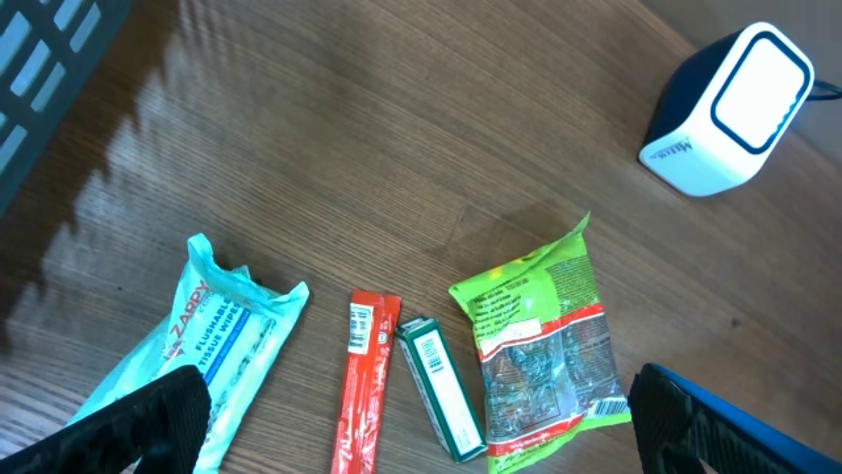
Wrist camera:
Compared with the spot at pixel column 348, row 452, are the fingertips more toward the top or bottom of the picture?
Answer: Top.
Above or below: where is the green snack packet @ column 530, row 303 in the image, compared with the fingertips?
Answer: Above.
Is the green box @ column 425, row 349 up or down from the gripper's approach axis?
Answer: Down.
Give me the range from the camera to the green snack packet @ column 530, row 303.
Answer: 30.3 cm.
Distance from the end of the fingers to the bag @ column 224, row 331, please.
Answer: 18.5 cm.
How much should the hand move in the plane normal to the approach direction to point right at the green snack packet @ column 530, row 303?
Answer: Right: 7.7 cm, down: 10.3 cm.
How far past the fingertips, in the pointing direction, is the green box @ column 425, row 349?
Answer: 14.7 cm.
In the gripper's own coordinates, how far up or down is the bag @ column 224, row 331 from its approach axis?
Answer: Down: 8.2 cm.
